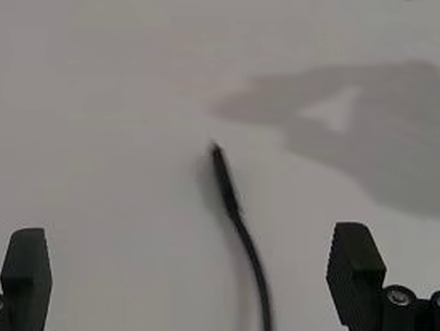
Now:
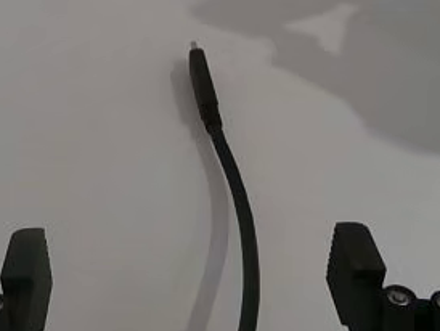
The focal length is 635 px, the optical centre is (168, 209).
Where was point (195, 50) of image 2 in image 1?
[215, 149]
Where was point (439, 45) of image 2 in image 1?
[437, 115]
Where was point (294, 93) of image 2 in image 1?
[305, 175]
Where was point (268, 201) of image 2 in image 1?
[285, 274]
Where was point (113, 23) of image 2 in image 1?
[144, 129]
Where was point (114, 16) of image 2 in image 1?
[146, 123]
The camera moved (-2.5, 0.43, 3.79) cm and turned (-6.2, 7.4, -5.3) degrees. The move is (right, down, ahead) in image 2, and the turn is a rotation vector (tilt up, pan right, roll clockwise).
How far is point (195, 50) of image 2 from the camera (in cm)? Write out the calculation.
Same point in image 1: (215, 149)
Lens distortion: small
Without the rotation = (215, 149) rotated by (6.2, -7.4, 5.3) degrees = (142, 80)
Disparity in x = 142 − 195 = -53 px
Pixels from centre = 142 − 168 = -26 px
Depth = (focal length × move right − pixels from centre × move ahead) / disparity = (635 × (-2.5) − (-26) × 3.79) / (-53) = (-1587.5 − (-98.54)) / (-53) = -1488.96 / (-53) = 28.1 cm
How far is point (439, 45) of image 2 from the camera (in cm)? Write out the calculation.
Same point in image 1: (437, 115)
Lens distortion: small
Without the rotation = (437, 115) rotated by (6.2, -7.4, 5.3) degrees = (359, 71)
Disparity in x = 359 − 439 = -80 px
Pixels from centre = 359 − 168 = 191 px
Depth = (focal length × move right − pixels from centre × move ahead) / disparity = (635 × (-2.5) − 191 × 3.79) / (-80) = (-1587.5 − 723.89) / (-80) = -2311.39 / (-80) = 28.9 cm
